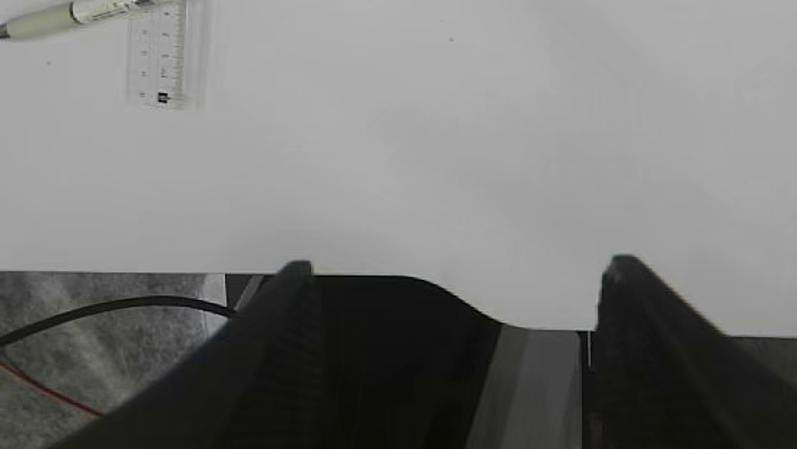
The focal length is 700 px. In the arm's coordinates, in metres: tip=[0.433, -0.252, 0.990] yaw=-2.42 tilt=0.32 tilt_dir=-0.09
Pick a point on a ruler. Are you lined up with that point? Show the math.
Ruler: at (158, 43)
Spot straight below the gripper: (546, 100)
Error right in the picture ≈ -0.185 m
Error up in the picture ≈ 0.023 m
Picture right, in the arm's axes = (cos(yaw), sin(yaw)) = (cos(-2.42), sin(-2.42)) = (-0.751, -0.661)
Picture up, in the arm's axes = (-sin(yaw), cos(yaw)) = (0.661, -0.751)
Move = error right × picture right + error up × picture up = -0.185 × (-0.751, -0.661) + 0.023 × (0.661, -0.751) = (0.154, 0.105) m
Target = tip + move = (0.433, -0.252) + (0.154, 0.105) = (0.587, -0.147) m
Length of the move = √(0.154² + 0.105²) = 0.186 m
Lined up (within 0.02 m)? 0.186 ≥ 0.02, so no
